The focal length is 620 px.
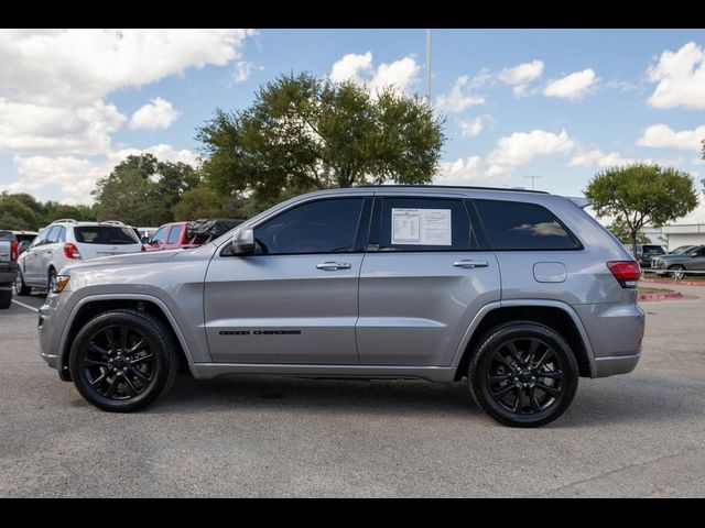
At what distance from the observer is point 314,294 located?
4.88 metres

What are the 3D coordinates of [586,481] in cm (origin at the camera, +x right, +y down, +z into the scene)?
(142, 132, 376)

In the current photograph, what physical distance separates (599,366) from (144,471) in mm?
3391

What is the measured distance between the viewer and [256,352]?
16.3 feet

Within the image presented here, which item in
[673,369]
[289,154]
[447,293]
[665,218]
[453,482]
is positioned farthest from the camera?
[665,218]

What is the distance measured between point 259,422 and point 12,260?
8.68m

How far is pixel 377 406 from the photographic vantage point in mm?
5410

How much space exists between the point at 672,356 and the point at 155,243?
1307 centimetres

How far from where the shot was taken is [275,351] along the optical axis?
494 centimetres

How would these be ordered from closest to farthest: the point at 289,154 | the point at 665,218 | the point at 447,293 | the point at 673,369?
the point at 447,293 < the point at 673,369 < the point at 289,154 < the point at 665,218

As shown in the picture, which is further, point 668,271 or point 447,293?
point 668,271

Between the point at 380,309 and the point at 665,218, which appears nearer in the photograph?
the point at 380,309

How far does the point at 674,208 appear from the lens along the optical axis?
1602 inches

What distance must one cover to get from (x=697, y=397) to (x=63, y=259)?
452 inches

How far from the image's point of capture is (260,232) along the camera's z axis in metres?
5.12

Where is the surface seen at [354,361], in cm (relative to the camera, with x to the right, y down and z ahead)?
(1, 77, 491)

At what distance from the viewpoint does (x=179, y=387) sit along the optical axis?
19.6 feet

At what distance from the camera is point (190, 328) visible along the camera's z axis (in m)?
5.00

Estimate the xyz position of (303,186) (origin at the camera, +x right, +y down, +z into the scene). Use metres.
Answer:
(-2.31, -3.66, 29.33)

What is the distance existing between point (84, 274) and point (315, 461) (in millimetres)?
2567

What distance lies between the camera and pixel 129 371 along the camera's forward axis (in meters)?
5.07

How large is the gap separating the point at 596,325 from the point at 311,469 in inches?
97.0

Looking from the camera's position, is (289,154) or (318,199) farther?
(289,154)
